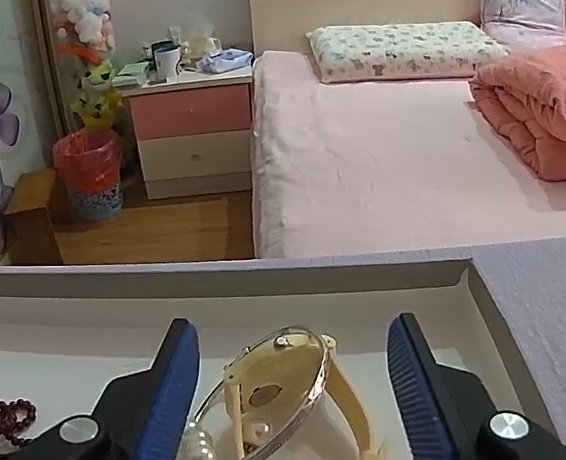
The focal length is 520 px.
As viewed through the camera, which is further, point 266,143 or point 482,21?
point 482,21

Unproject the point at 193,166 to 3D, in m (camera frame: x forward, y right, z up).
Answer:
(1.885, -0.332, 0.232)

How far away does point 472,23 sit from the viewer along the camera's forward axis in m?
1.804

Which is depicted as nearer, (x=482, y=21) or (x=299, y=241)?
(x=299, y=241)

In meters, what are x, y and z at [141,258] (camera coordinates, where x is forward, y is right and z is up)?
(1.626, -0.456, -0.093)

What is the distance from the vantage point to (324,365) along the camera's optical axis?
17.9cm

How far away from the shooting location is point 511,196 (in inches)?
37.64

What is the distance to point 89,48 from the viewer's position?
5.880 ft

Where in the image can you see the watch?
(296, 410)

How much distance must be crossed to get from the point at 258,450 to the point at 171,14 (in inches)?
80.86

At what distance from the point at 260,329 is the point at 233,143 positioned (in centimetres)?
164.6

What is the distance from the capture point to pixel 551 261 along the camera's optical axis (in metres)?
0.283

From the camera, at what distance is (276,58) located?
186.0 cm

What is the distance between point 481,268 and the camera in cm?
22.9

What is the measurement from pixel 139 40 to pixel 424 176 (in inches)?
57.00

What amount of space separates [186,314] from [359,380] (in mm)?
89

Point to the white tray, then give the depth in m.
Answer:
(170, 280), 0.248 m

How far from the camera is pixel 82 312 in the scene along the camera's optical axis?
0.827 feet

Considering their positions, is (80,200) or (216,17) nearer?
(80,200)
